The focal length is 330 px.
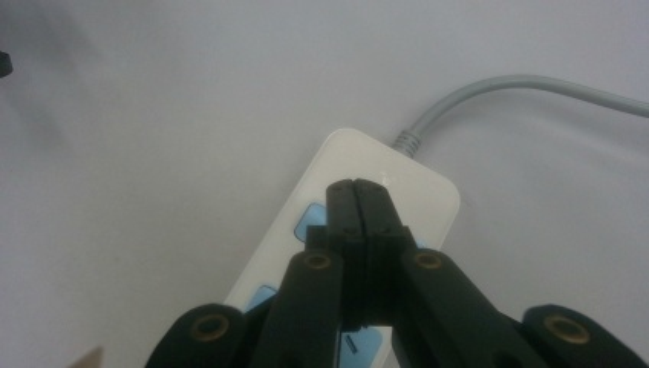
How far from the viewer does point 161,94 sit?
19.9 cm

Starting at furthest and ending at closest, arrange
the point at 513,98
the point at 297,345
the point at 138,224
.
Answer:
1. the point at 513,98
2. the point at 138,224
3. the point at 297,345

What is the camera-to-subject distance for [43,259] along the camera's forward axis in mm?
174

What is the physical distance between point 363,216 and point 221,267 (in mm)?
112

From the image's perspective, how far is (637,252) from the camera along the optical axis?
181 mm

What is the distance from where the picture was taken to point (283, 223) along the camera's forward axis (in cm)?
15.3

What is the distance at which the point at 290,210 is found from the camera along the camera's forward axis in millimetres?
154

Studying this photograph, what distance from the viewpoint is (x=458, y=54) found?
20.9 centimetres

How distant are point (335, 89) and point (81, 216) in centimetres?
16.0

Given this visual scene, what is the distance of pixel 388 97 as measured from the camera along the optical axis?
0.659ft

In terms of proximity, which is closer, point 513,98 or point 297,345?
point 297,345

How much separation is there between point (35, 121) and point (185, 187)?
9.9cm

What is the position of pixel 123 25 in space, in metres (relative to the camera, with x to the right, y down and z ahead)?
(-0.127, -0.100, 0.209)

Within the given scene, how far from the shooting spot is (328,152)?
0.16 m

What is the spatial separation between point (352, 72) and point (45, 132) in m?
0.18

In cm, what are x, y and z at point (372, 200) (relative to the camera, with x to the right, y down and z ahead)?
(1.5, 0.5, 10.2)

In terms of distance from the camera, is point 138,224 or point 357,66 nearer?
point 138,224
